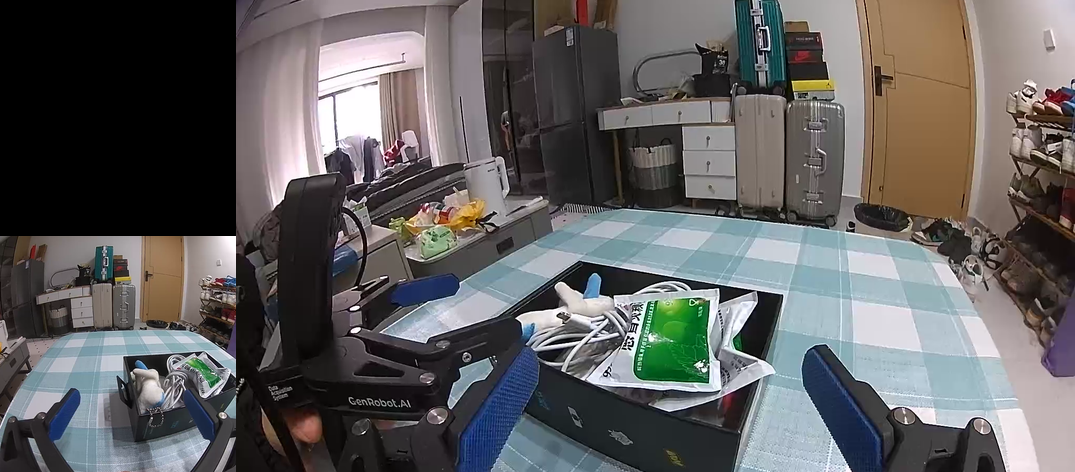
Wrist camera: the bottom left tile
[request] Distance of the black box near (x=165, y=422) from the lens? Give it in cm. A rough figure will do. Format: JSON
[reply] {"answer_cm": 12}
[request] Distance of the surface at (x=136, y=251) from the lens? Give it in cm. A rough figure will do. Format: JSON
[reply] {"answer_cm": 170}
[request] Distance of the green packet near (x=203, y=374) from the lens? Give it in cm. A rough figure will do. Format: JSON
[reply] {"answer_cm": 15}
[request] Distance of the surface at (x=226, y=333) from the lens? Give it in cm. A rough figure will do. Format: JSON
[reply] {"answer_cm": 107}
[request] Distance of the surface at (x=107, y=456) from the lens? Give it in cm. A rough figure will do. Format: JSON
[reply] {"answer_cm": 12}
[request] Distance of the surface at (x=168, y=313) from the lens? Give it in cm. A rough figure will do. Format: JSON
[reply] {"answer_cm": 235}
